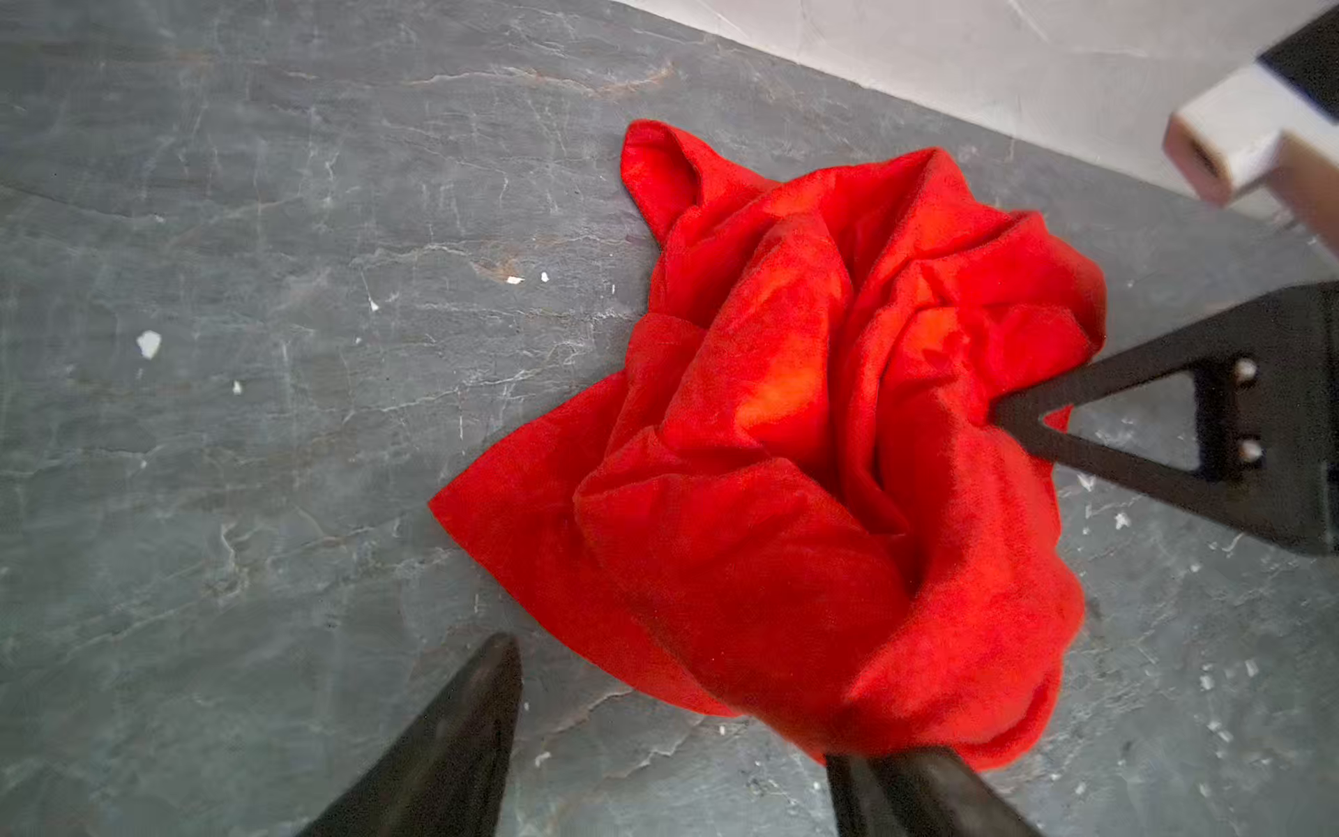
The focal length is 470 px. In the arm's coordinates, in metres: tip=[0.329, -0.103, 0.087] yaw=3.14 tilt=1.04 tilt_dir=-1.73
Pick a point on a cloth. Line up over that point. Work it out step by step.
Cloth: pixel (833, 435)
Spot straight below the gripper: (608, 685)
Offset right in the picture ≈ 0.059 m
Offset up in the picture ≈ 0.062 m
Picture right, in the arm's axes = (cos(yaw), sin(yaw)) = (cos(3.14), sin(3.14)) = (-1.000, 0.002)
Picture up, in the arm's axes = (-sin(yaw), cos(yaw)) = (-0.002, -1.000)
Move = offset right * picture right + offset up * picture up = 0.059 * (-1.000, 0.002) + 0.062 * (-0.002, -1.000) = (-0.059, -0.062) m
New position = tip + move = (0.329, -0.103) + (-0.059, -0.062) = (0.270, -0.165) m
Distance to move = sqrt((-0.059)^2 + (-0.062)^2) = 0.086 m
Lined up already (within 0.02 m)? 0.086 >= 0.02, so no
